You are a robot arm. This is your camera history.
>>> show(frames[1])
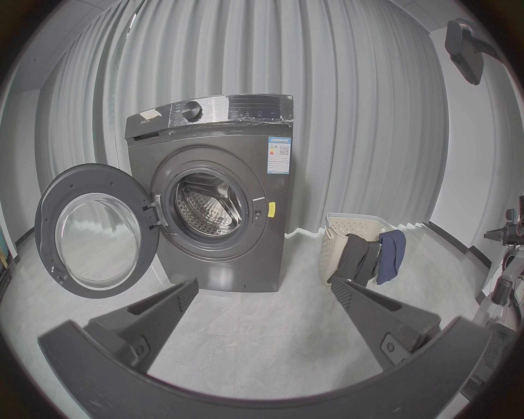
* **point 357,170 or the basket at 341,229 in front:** basket at 341,229
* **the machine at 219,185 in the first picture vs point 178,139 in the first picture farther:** machine at 219,185 in the first picture
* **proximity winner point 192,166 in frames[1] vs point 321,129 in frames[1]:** point 192,166 in frames[1]
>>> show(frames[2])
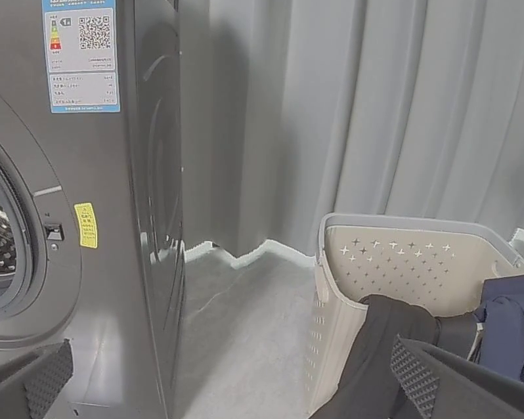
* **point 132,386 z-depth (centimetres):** 47.5
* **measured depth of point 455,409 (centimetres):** 7.4
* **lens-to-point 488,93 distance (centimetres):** 93.5
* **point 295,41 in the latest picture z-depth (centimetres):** 84.0
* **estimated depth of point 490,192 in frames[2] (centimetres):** 116.9
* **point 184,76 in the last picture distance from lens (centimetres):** 78.7
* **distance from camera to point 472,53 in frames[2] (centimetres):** 84.6
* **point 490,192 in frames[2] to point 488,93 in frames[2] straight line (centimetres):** 40.3
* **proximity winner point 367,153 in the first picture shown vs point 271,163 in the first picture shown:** point 271,163 in the first picture shown
